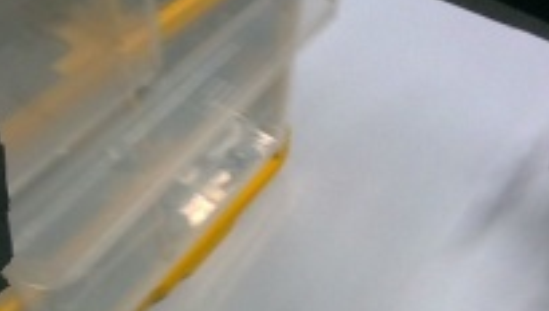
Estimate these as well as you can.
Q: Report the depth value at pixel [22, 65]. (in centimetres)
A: 18.2 cm
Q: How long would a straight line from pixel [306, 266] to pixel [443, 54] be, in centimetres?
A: 28.4 cm
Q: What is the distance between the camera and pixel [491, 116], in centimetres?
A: 54.1 cm
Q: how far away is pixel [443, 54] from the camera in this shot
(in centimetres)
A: 59.3 cm
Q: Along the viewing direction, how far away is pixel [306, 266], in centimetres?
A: 43.3 cm
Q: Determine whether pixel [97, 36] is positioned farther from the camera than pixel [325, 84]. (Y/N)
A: N
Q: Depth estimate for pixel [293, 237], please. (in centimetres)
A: 44.9 cm
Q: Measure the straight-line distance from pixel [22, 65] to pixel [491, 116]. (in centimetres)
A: 45.4 cm
